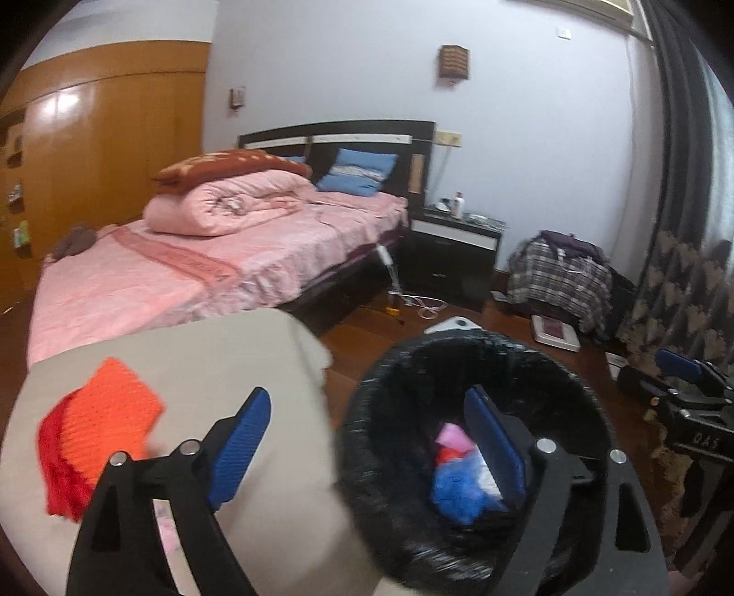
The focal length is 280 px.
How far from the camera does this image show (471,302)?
1.490 metres

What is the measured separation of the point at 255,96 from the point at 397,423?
9.694ft

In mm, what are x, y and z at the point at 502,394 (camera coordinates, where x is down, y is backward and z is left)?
(127, -385, -207)

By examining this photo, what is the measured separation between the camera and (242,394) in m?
0.300

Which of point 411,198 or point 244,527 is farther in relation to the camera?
point 411,198

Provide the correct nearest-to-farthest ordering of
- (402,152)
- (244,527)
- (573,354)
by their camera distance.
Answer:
(244,527), (573,354), (402,152)

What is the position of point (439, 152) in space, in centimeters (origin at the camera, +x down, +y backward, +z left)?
(-101.3, -152.8, -45.5)

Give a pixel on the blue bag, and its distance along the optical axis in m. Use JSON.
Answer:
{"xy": [458, 494], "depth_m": 0.300}

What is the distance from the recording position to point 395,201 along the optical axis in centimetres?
162.2

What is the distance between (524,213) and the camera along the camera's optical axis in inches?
56.54

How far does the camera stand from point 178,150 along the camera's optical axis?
7.534 ft

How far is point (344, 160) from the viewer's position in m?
1.686

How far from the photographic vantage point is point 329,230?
3.756ft

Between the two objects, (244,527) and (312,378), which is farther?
(312,378)

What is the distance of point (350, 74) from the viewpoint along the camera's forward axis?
4.948 ft

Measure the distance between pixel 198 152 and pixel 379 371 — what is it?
3.641 m

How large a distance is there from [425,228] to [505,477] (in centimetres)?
147.5

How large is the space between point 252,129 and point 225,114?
57.7 centimetres
